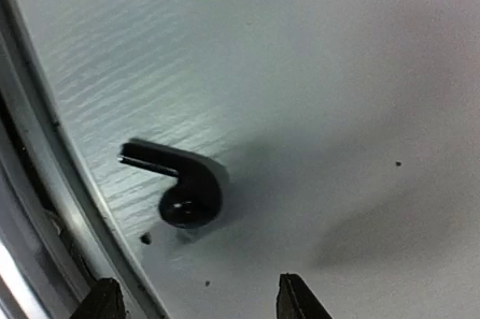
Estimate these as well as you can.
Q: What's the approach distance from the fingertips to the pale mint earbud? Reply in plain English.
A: I don't see any pale mint earbud in this image.
